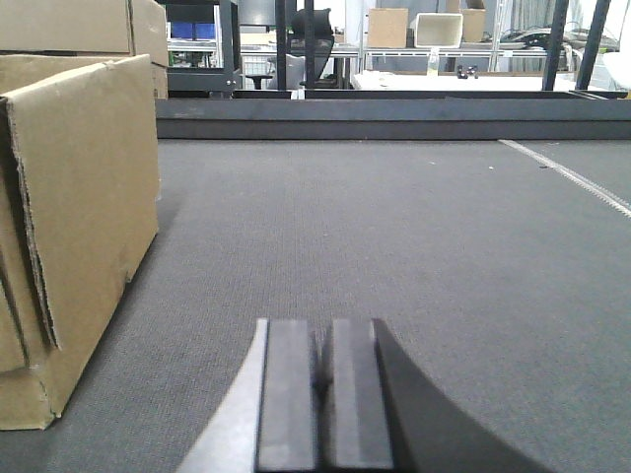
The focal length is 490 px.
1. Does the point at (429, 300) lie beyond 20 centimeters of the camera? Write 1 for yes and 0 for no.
1
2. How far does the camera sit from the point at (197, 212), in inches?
approx. 24.4 inches
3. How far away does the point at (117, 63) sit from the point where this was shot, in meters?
approx. 0.385 meters
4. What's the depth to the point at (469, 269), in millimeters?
approx. 481 millimeters
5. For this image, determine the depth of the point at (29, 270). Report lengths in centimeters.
approx. 26.1 centimeters
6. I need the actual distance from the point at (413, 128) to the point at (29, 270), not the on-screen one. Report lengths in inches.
approx. 32.6 inches
